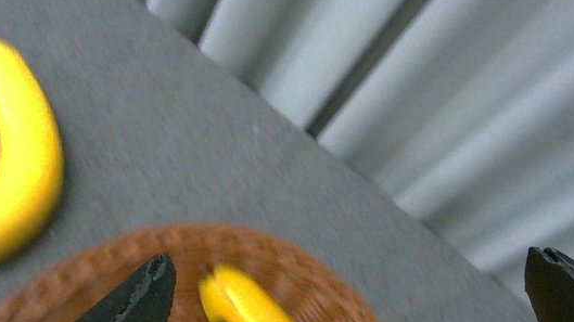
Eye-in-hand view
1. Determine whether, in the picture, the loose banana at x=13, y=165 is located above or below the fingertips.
Above.
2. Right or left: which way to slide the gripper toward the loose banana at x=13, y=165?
Left.
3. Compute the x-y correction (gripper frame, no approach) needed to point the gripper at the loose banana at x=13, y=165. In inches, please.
7.3 in to the left and 2.5 in down.
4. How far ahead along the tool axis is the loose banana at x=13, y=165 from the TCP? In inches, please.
6.0 in.
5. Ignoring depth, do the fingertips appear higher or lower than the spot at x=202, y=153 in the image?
Lower.
